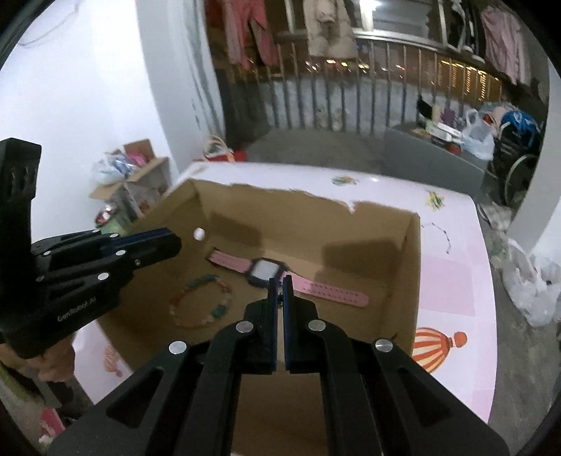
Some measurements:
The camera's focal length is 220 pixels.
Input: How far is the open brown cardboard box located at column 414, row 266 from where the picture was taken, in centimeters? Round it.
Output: About 14 centimeters.
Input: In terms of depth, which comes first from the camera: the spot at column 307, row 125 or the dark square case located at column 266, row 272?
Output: The dark square case located at column 266, row 272 is nearer.
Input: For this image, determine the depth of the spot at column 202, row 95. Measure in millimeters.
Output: 1074 millimeters, roughly.
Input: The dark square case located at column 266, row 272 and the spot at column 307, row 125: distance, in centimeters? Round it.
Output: Looks like 223 centimeters.
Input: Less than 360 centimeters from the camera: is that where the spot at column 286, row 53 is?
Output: Yes.
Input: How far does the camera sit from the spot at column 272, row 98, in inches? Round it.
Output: That's 80 inches.
